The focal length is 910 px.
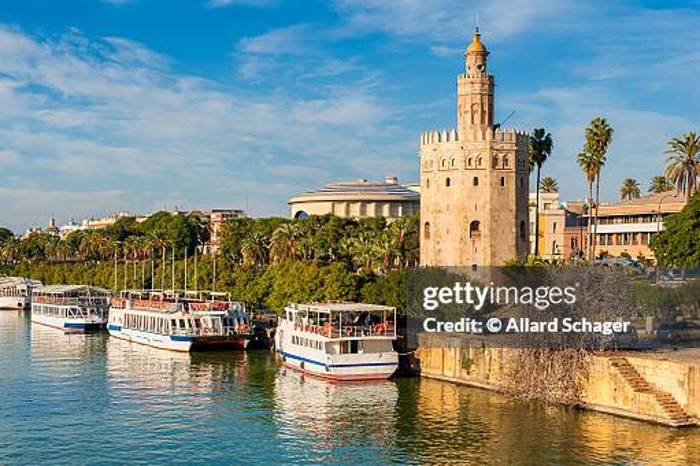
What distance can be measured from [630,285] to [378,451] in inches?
922

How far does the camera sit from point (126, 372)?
224 feet

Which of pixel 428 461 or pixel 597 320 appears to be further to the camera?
pixel 597 320

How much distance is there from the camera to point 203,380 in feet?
210

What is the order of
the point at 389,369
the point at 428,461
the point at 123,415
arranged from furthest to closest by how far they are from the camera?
the point at 389,369 > the point at 123,415 > the point at 428,461

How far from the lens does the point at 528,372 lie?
5362cm

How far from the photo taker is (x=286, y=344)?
69.7m

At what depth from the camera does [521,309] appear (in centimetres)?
5659

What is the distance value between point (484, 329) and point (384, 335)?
6914 mm

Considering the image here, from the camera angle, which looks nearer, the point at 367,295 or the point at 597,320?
the point at 597,320

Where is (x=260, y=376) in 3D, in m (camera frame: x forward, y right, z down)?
(66.17, -6.49, 10.43)

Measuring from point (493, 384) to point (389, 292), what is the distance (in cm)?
1715

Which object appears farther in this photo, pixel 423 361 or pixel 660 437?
pixel 423 361

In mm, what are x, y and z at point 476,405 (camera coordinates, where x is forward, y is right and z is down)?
(53283, 7344, 10024)

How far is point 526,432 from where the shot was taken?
46.0 m

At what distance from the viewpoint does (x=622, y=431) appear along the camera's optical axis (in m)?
45.9

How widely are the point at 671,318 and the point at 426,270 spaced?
62.9 feet

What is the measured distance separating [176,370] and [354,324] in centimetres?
1418

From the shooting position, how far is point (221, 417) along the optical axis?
51053 millimetres

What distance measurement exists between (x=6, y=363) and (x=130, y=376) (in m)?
13.2

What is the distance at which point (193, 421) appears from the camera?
163 ft

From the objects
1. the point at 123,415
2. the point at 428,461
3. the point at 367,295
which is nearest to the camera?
the point at 428,461

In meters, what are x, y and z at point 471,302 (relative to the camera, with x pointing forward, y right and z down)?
(66.06, 8.83, 5.01)
